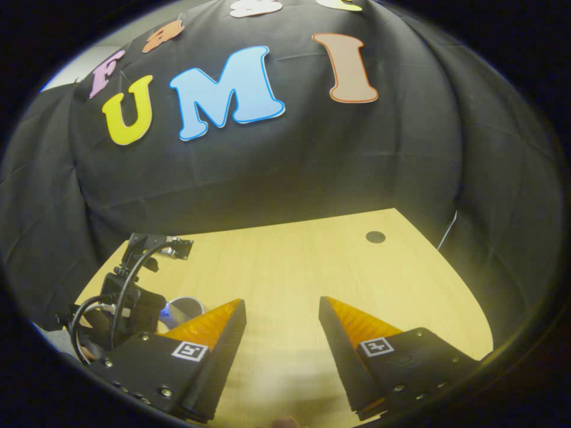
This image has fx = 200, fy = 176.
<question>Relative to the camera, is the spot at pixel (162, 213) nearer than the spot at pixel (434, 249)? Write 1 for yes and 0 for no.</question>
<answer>0</answer>
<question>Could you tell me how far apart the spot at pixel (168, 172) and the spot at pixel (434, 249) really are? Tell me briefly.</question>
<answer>~88.4 centimetres</answer>
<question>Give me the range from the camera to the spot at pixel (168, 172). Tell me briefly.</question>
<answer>Approximately 58.3 centimetres.</answer>
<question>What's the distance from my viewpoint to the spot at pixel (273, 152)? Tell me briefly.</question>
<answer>51.9 centimetres, roughly.</answer>
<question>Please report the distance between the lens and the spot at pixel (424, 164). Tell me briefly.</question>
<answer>It's roughly 48.3 centimetres from the lens.</answer>
